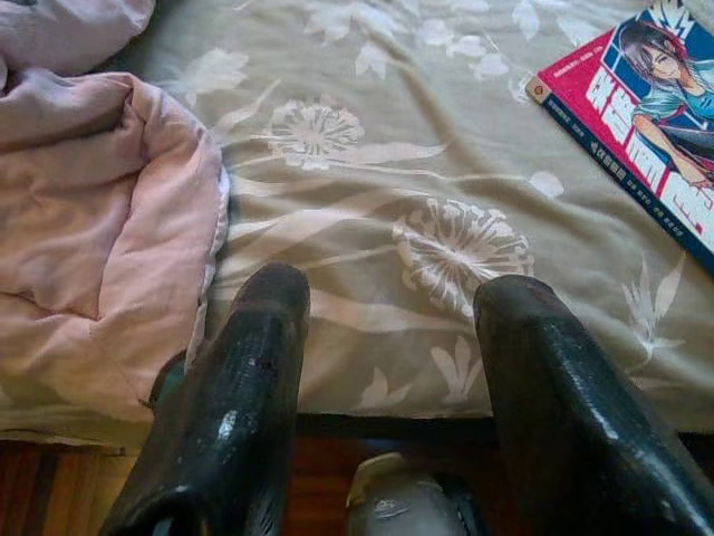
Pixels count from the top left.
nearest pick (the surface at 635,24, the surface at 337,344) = surface at 337,344
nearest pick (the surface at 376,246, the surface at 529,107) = surface at 376,246
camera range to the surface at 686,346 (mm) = 264
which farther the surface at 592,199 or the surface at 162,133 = surface at 592,199
